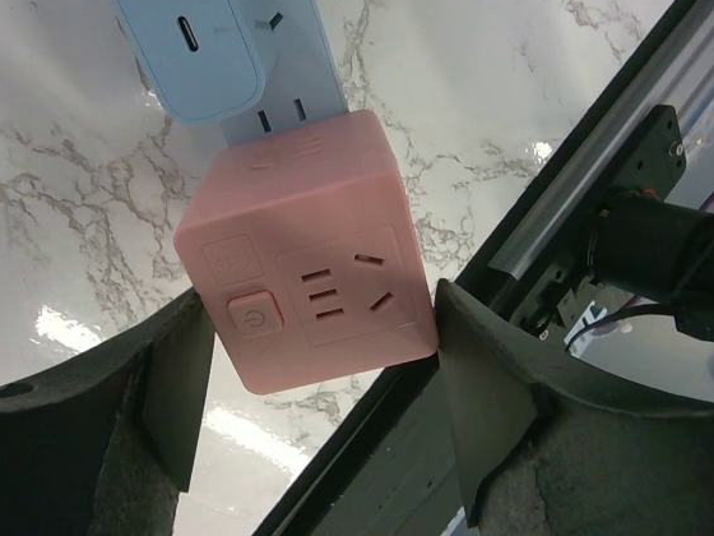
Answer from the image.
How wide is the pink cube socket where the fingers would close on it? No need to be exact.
6cm

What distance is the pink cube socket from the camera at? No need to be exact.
12cm

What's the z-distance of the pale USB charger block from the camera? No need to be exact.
12cm

